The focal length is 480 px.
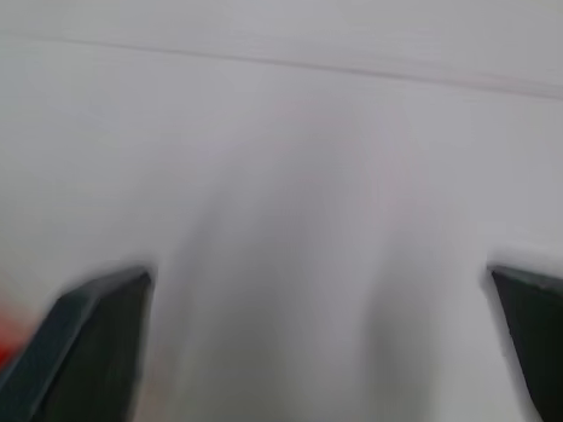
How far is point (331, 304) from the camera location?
159mm

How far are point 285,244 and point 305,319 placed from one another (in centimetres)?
3.2

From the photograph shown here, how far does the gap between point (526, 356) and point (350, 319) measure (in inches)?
2.86

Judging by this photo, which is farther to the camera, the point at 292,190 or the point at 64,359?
the point at 292,190

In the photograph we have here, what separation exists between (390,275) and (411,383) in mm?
38

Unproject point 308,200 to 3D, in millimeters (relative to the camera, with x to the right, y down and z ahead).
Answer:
(11, -4, 189)

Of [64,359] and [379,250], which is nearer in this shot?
[64,359]

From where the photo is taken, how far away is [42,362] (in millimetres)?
59

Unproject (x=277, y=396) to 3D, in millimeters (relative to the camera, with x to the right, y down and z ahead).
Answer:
(-1, 55, 140)

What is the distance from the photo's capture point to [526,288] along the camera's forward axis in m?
0.083

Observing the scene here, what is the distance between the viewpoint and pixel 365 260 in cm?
16.8

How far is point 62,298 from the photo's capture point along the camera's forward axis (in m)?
0.072

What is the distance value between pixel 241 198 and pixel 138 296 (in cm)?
11.0

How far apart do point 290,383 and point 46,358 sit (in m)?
0.095

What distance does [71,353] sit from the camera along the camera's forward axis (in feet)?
0.198

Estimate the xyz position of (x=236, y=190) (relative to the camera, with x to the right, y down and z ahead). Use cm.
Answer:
(-1.8, -0.8, 19.5)

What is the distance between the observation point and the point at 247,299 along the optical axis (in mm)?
162

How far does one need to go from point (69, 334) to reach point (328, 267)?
0.115 meters

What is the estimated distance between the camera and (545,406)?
0.079 m

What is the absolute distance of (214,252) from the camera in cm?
17.6
